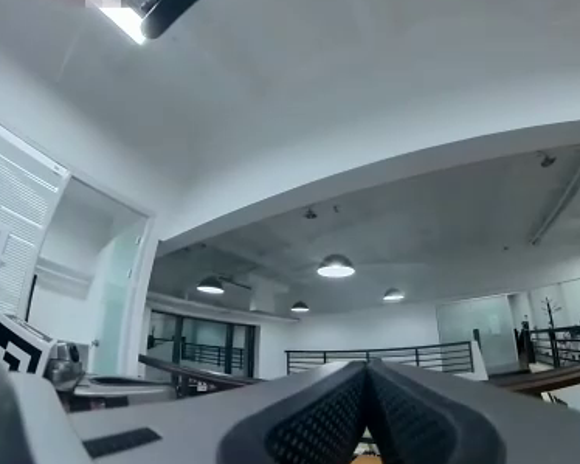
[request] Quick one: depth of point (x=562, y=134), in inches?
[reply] It's about 26.7 in away.
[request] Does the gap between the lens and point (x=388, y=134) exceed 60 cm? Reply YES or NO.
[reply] YES
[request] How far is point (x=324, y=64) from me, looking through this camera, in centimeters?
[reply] Estimated at 222.6 cm.
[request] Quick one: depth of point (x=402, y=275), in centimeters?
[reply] 613.5 cm from the camera.
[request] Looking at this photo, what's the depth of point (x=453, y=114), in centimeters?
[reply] Approximately 108.5 cm.
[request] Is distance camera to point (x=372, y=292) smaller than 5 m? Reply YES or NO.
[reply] NO
